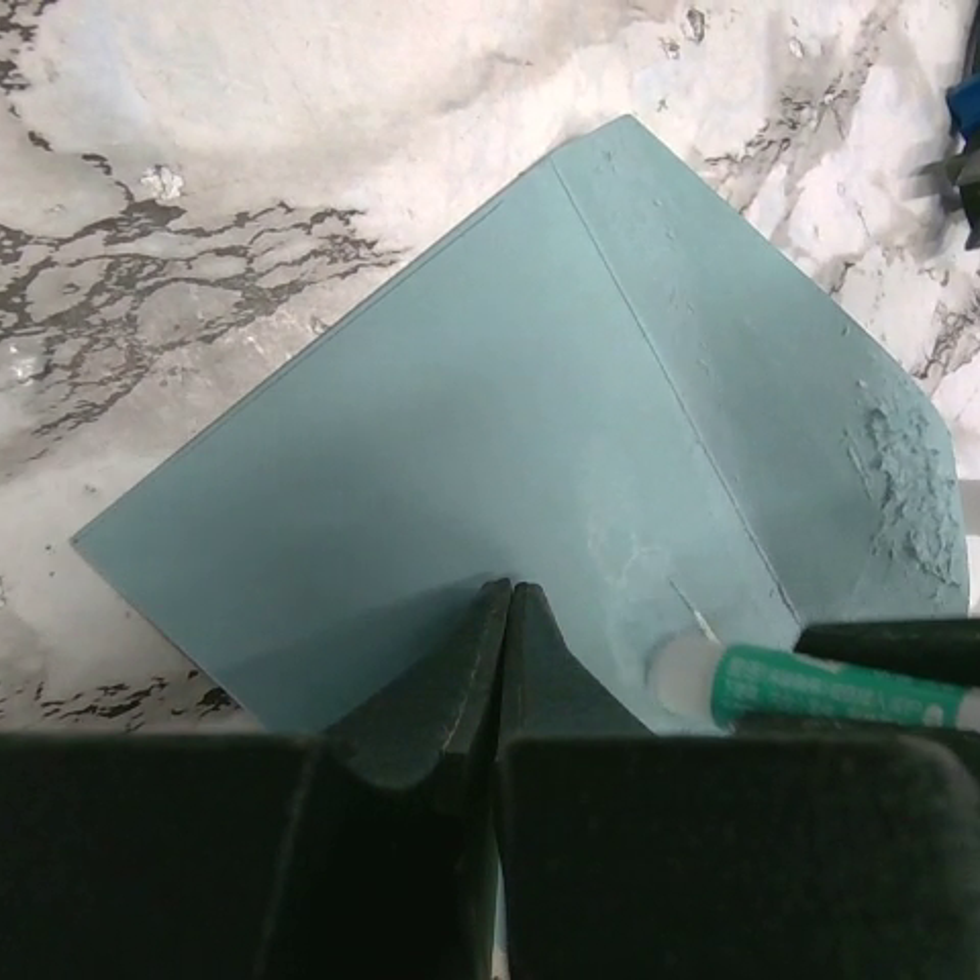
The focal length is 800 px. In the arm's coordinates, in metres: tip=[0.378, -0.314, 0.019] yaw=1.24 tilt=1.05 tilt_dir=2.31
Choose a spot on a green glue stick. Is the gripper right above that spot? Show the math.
Green glue stick: at (705, 678)
Spot straight below the gripper: (493, 598)
Gap right in the picture ≈ 0.043 m
Gap up in the picture ≈ -0.019 m
Picture right, in the arm's axes = (cos(yaw), sin(yaw)) = (cos(1.24), sin(1.24)) = (0.325, 0.946)
Picture up, in the arm's axes = (-sin(yaw), cos(yaw)) = (-0.946, 0.325)
Move = gap right * picture right + gap up * picture up = 0.043 * (0.325, 0.946) + (-0.019) * (-0.946, 0.325) = (0.032, 0.035) m
Target = tip + move = (0.378, -0.314) + (0.032, 0.035) = (0.410, -0.279) m
Distance to move = sqrt(0.032^2 + 0.035^2) = 0.047 m
Lined up (within 0.02 m)? 0.047 >= 0.02, so no
